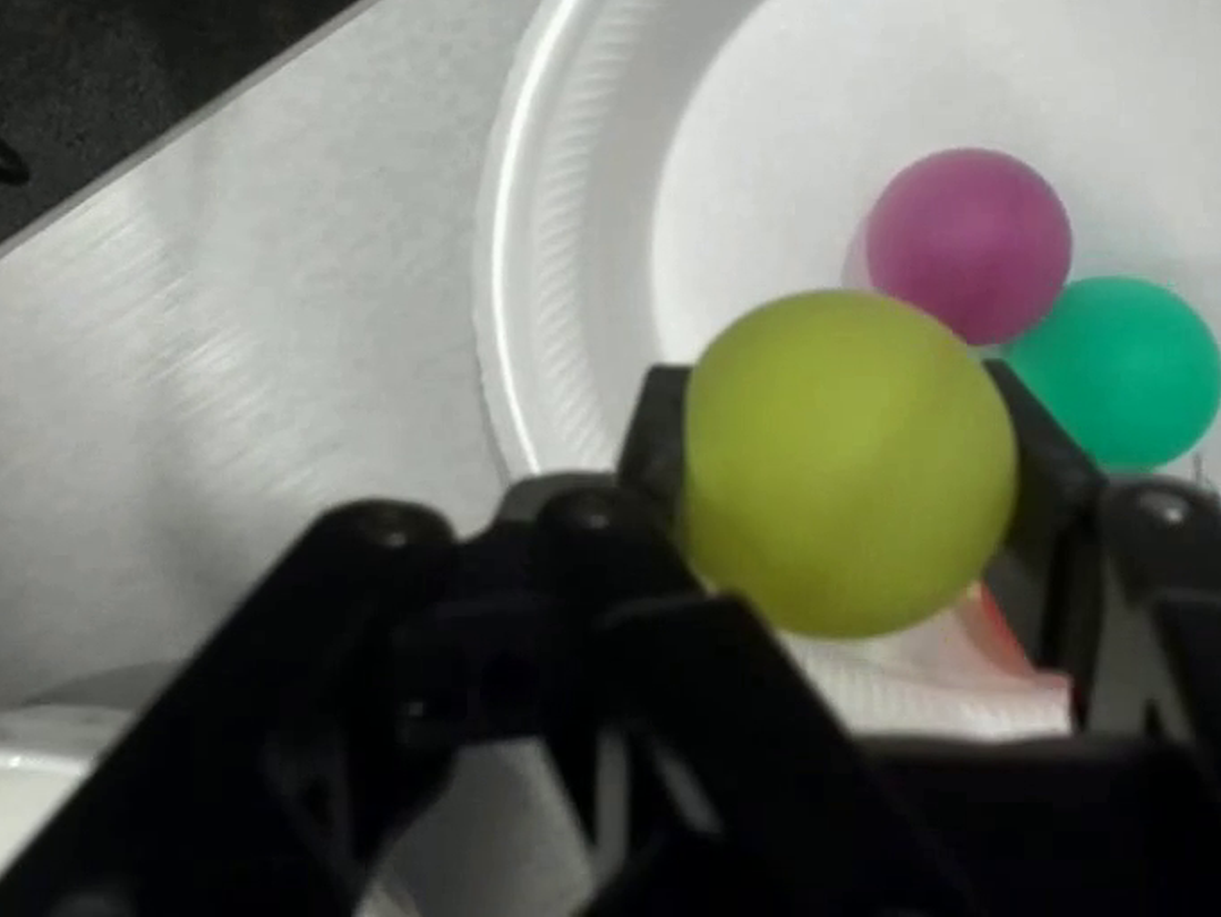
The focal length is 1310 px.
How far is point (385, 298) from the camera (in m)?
0.29
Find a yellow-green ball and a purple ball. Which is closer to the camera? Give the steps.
Yellow-green ball: at (849, 459), depth ~ 14.3 cm
Purple ball: at (971, 244), depth ~ 24.9 cm
Comparison: 14.3 < 24.9
Closer to the camera: yellow-green ball
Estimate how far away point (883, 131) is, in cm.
28.1
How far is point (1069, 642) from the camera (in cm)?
14.5
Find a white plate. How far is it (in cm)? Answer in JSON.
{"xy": [1030, 6], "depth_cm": 27.6}
